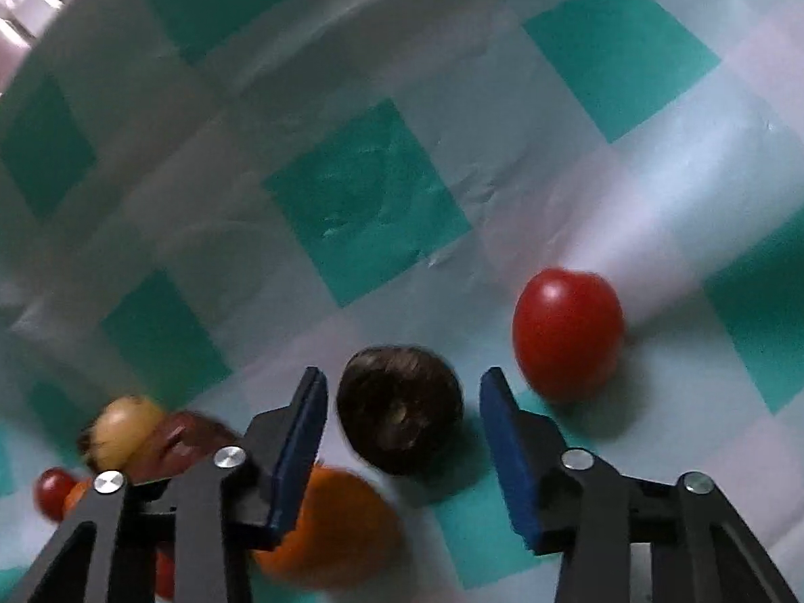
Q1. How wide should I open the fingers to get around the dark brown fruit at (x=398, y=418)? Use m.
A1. 0.039 metres

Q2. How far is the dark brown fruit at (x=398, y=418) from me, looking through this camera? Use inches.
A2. 4.6 inches

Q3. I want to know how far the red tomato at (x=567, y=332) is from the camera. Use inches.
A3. 4.1 inches

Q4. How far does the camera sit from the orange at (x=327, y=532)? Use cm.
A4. 9.5 centimetres

